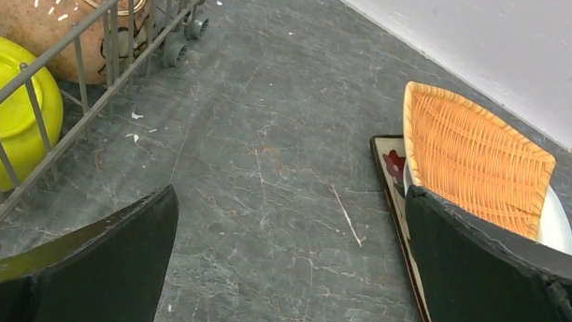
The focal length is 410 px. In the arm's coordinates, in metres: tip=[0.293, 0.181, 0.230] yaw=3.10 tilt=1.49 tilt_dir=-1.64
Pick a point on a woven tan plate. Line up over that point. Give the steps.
Woven tan plate: at (477, 162)
Where the gripper would land: (205, 316)
Gap right in the image ≈ 0.271 m
Gap up in the image ≈ 0.170 m
Image right, in the arm's axes = (cos(yaw), sin(yaw)) = (cos(3.10), sin(3.10)) = (-0.999, 0.042)
Image up, in the arm's axes = (-sin(yaw), cos(yaw)) = (-0.042, -0.999)
Move = gap right * image right + gap up * image up = 0.271 * (-0.999, 0.042) + 0.170 * (-0.042, -0.999) = (-0.278, -0.158) m
Target = tip + move = (0.293, 0.181) + (-0.278, -0.158) = (0.015, 0.023) m
Distance to move = sqrt((-0.278)^2 + (-0.158)^2) = 0.320 m
Lined up before moving (within 0.02 m)? 0.320 >= 0.02, so no
